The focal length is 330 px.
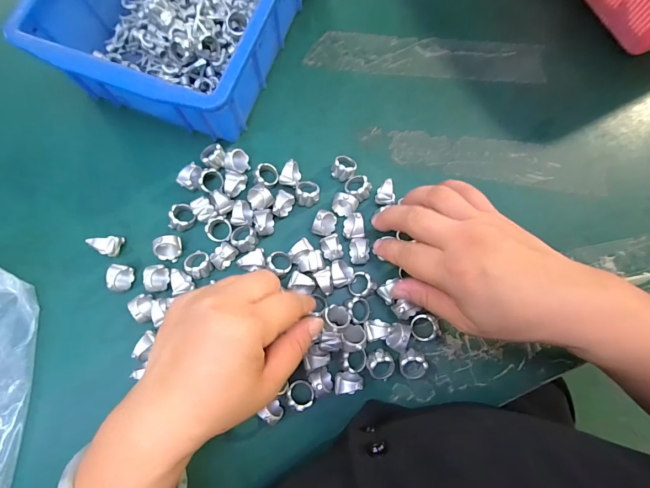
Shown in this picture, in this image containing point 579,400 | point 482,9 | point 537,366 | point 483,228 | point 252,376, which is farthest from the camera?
point 579,400

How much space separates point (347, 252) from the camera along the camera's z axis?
28.3cm

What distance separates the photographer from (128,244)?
287 millimetres

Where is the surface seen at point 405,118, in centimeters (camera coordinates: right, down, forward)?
(7.6, -11.8, 31.3)

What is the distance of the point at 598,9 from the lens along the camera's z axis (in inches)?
12.54

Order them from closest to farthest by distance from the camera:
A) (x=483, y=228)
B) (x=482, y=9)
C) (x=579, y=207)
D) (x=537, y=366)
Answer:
(x=483, y=228)
(x=537, y=366)
(x=579, y=207)
(x=482, y=9)

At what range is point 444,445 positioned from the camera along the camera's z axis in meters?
0.180

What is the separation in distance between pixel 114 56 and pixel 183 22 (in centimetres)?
7.5

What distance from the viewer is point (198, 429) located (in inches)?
6.93

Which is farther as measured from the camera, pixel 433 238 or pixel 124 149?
pixel 124 149

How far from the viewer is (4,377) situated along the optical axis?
260 mm

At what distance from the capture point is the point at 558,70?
0.320 meters

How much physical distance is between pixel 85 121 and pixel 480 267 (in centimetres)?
36.1

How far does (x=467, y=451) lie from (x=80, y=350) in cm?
30.0

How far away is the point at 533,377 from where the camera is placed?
0.267 m

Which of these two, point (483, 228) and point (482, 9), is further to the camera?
point (482, 9)

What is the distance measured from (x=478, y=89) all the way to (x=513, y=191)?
10.4cm

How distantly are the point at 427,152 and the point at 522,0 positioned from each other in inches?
7.79

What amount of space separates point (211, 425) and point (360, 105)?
0.926ft

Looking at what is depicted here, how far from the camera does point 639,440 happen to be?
35.8 cm

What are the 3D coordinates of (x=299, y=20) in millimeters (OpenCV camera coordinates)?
(-26, -226, 334)

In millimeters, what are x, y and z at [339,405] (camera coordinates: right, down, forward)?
(11, 127, 261)

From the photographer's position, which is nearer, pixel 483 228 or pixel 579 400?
pixel 483 228
